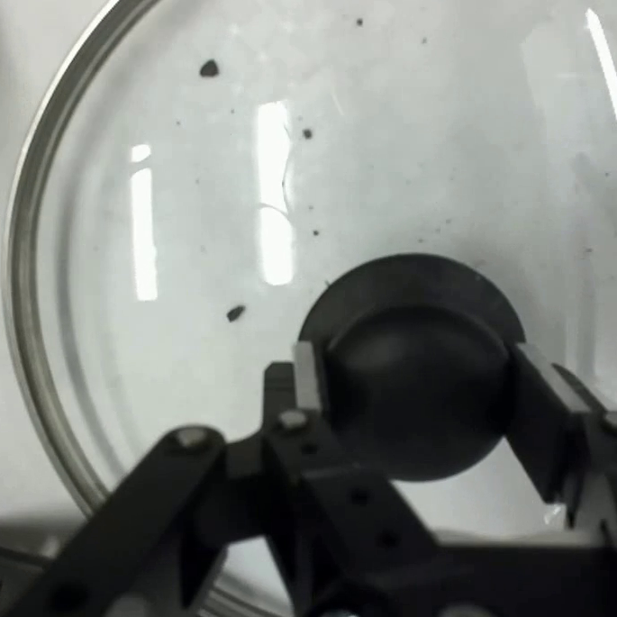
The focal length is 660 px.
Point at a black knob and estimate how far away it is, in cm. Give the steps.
Location: (423, 417)
Edge pixels: (389, 257), (453, 475)
Apparent size = sqrt((453 - 389)**2 + (475 - 257)**2) = 227 px
Physical size ~ 5.7 cm
Depth = focal length * physical size / apparent size = 660 * 5.7 / 227 = 16.6 cm
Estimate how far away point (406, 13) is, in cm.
19.4
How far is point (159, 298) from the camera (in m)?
0.231
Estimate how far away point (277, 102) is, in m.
0.206
